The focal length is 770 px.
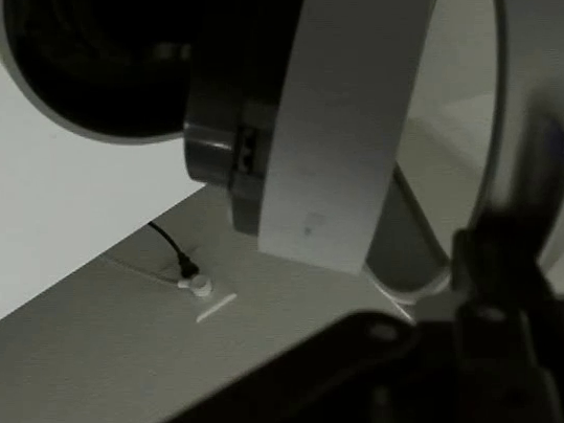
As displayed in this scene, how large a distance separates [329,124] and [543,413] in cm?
8.6

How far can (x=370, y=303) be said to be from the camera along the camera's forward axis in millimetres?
1080

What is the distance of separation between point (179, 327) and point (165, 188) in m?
0.468

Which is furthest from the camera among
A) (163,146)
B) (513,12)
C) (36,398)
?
(36,398)

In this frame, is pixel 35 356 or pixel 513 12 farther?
pixel 35 356

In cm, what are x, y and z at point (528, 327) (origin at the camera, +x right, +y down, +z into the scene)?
(4.1, 1.9, 12.6)

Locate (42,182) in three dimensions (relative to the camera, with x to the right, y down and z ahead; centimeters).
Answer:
(-18.0, -2.2, 60.3)

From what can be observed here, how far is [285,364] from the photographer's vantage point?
112 millimetres

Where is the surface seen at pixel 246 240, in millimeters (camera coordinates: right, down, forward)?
(-52, 43, 1169)

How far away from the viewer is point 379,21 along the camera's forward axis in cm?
15.9

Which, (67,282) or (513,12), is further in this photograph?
(67,282)

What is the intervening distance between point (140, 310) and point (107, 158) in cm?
54.6

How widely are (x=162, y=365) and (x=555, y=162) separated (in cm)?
98.1

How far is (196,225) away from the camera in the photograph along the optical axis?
3.912 feet

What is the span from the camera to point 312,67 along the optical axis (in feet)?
0.526

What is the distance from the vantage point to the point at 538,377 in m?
0.100

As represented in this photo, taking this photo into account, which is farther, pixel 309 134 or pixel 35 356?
pixel 35 356

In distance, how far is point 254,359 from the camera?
106.3cm

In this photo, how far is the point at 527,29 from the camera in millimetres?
143

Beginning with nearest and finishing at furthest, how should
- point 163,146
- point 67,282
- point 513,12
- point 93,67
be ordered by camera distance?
point 513,12 → point 93,67 → point 163,146 → point 67,282

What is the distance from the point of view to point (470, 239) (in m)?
0.158

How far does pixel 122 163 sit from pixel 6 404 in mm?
594
